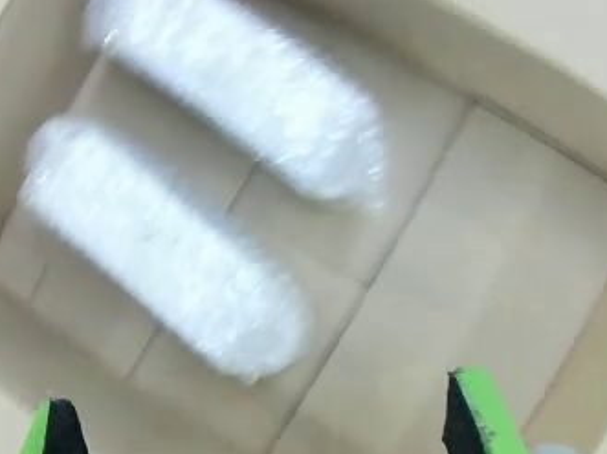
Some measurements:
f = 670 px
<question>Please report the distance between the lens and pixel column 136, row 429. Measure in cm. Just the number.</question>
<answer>33.7</answer>
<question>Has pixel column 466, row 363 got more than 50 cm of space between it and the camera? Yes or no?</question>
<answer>no</answer>
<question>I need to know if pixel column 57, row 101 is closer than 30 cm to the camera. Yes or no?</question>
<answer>no</answer>
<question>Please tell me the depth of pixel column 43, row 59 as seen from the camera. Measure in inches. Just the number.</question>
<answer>13.6</answer>
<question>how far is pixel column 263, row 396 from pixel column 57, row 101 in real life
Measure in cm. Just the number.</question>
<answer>21.7</answer>
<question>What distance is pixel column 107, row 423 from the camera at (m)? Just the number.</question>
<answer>0.321</answer>
